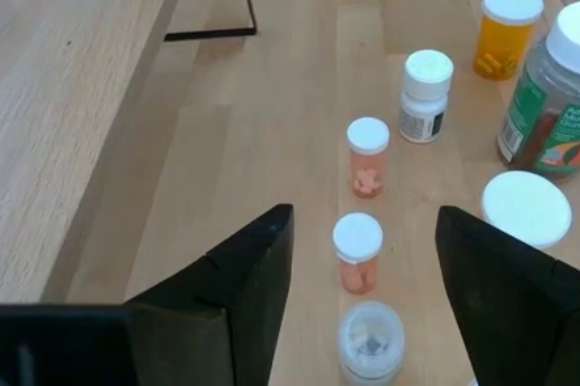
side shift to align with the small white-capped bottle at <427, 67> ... right 5.9 cm
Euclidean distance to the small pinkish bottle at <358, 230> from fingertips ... 12.5 cm
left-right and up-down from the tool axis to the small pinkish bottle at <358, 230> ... right 0.6 cm, then down 6.3 cm
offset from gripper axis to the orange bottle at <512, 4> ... right 13.9 cm, then up 5.4 cm
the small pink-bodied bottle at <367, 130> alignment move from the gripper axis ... right 1.4 cm, then down 2.3 cm
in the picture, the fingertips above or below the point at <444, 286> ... above
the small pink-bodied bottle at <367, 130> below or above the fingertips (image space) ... above
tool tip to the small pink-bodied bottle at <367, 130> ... 17.2 cm
